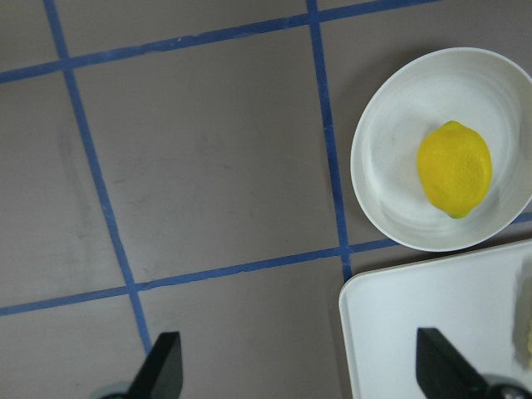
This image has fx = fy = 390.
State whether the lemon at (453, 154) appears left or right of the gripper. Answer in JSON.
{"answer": "right"}
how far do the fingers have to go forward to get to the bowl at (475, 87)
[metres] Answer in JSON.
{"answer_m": 0.239}
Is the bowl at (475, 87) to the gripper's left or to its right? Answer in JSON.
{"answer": "right"}
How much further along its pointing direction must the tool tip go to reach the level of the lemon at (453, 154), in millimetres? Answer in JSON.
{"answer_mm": 195}
